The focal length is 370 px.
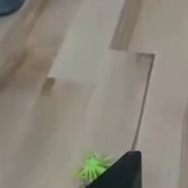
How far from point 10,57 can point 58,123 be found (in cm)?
9.2

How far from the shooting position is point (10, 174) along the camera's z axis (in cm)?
26.1

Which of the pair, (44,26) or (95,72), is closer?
(95,72)

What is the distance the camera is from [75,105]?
0.298 metres

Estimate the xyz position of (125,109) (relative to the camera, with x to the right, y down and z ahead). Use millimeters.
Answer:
(26, 13, 290)

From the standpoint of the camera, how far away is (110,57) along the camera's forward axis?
13.09 inches

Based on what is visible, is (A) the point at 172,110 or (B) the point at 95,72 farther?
(B) the point at 95,72

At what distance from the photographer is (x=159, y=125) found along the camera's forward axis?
0.275 meters

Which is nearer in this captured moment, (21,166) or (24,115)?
(21,166)

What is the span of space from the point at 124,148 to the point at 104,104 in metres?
0.046

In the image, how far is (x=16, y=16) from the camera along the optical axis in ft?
1.277

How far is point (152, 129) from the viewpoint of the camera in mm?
274

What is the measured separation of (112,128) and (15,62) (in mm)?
116

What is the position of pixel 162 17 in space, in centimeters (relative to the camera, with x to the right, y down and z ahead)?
(6.9, -7.6, 36.6)

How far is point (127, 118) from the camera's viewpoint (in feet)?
0.932

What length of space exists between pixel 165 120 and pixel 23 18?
18.9 cm

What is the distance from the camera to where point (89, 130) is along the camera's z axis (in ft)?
0.916

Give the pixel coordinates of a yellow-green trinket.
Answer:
[92, 166]
